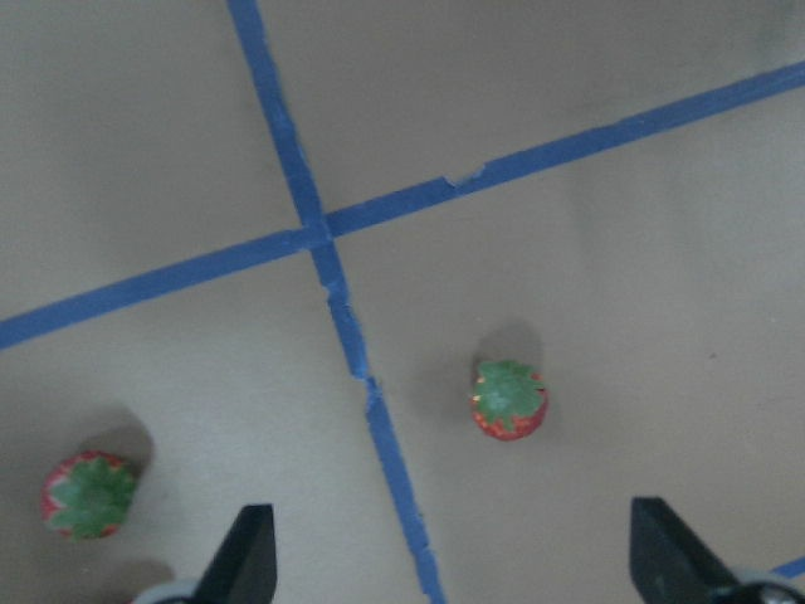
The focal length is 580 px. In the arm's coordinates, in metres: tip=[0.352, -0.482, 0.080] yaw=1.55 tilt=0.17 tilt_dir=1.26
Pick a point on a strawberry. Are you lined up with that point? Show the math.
Strawberry: pixel (510, 402)
Spot straight below the gripper: (403, 412)
Error right in the picture ~ 0.036 m
Error up in the picture ~ 0.012 m
Picture right, in the arm's axes = (cos(yaw), sin(yaw)) = (cos(1.55), sin(1.55)) = (0.021, 1.000)
Picture up, in the arm's axes = (-sin(yaw), cos(yaw)) = (-1.000, 0.021)
Move = error right * picture right + error up * picture up = 0.036 * (0.021, 1.000) + 0.012 * (-1.000, 0.021) = (-0.011, 0.036) m
Goal = tip + move = (0.352, -0.482) + (-0.011, 0.036) = (0.341, -0.446) m
Distance to move = sqrt((-0.011)**2 + 0.036**2) = 0.038 m
Lined up (within 0.02 m)? 0.038 >= 0.02, so no
